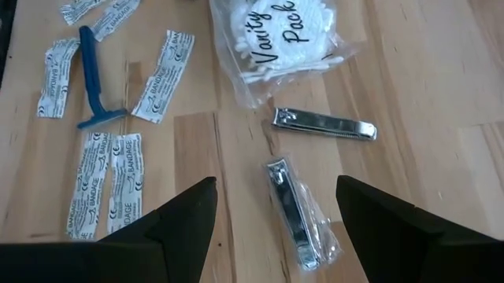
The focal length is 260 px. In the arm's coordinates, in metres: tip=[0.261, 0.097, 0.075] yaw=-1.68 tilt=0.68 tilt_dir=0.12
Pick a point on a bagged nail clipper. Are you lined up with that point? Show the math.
Bagged nail clipper: at (298, 216)
Going straight down, the gripper lands at: (292, 198)
Error right in the image ≈ 0.004 m
Error up in the image ≈ -0.013 m
Image right, in the arm's axes = (cos(yaw), sin(yaw)) = (cos(-1.68), sin(-1.68)) = (-0.109, -0.994)
Image up, in the arm's axes = (-sin(yaw), cos(yaw)) = (0.994, -0.109)
Move = error right * image right + error up * image up = 0.004 * (-0.109, -0.994) + (-0.013) * (0.994, -0.109) = (-0.013, -0.003) m
Target = tip + move = (0.261, 0.097) + (-0.013, -0.003) = (0.248, 0.094) m
Length of the move = sqrt((-0.013)^2 + (-0.003)^2) = 0.013 m
Lined up (within 0.02 m)? 0.013 < 0.02, so yes
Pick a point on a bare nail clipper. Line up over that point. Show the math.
Bare nail clipper: at (324, 124)
Going straight down, the gripper lands at: (292, 198)
Error right in the image ≈ 0.027 m
Error up in the image ≈ 0.055 m
Image right, in the arm's axes = (cos(yaw), sin(yaw)) = (cos(-1.68), sin(-1.68)) = (-0.109, -0.994)
Image up, in the arm's axes = (-sin(yaw), cos(yaw)) = (0.994, -0.109)
Move = error right * image right + error up * image up = 0.027 * (-0.109, -0.994) + 0.055 * (0.994, -0.109) = (0.052, -0.033) m
Target = tip + move = (0.261, 0.097) + (0.052, -0.033) = (0.313, 0.064) m
Length of the move = sqrt(0.052^2 + (-0.033)^2) = 0.062 m
Lined up already (within 0.02 m)? 0.062 >= 0.02, so no
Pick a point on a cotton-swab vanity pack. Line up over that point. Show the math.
Cotton-swab vanity pack: at (276, 39)
Going straight down, the gripper lands at: (292, 198)
Error right in the image ≈ -0.007 m
Error up in the image ≈ 0.116 m
Image right, in the arm's axes = (cos(yaw), sin(yaw)) = (cos(-1.68), sin(-1.68)) = (-0.109, -0.994)
Image up, in the arm's axes = (-sin(yaw), cos(yaw)) = (0.994, -0.109)
Move = error right * image right + error up * image up = -0.007 * (-0.109, -0.994) + 0.116 * (0.994, -0.109) = (0.116, -0.006) m
Target = tip + move = (0.261, 0.097) + (0.116, -0.006) = (0.377, 0.091) m
Length of the move = sqrt(0.116^2 + (-0.006)^2) = 0.116 m
Lined up already (within 0.02 m)? 0.116 >= 0.02, so no
